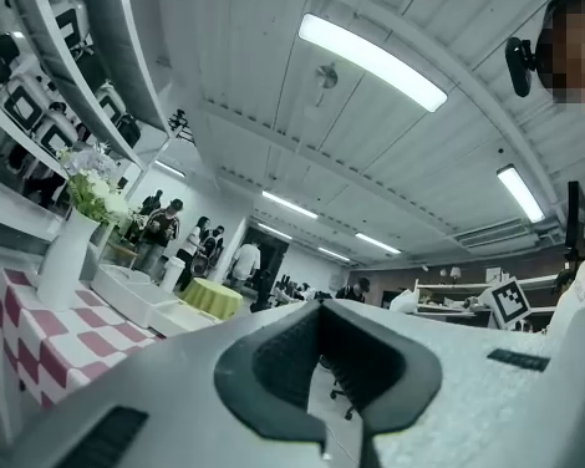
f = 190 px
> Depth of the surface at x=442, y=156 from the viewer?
about 1.73 meters
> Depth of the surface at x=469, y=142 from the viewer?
about 1.37 meters
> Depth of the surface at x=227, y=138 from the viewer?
about 3.22 meters
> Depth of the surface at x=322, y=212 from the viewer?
about 4.60 meters
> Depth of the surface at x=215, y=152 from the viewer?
about 3.83 meters
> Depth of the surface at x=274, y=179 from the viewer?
about 4.03 meters
